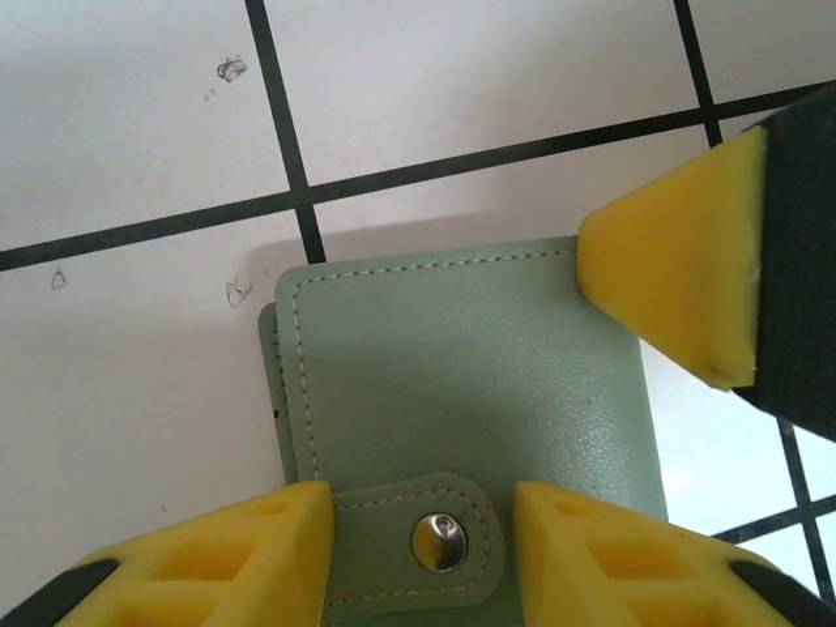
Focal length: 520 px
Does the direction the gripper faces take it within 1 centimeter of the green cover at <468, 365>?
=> No
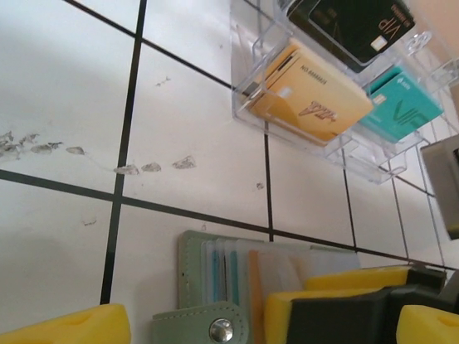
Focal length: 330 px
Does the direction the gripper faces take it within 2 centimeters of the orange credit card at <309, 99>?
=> No
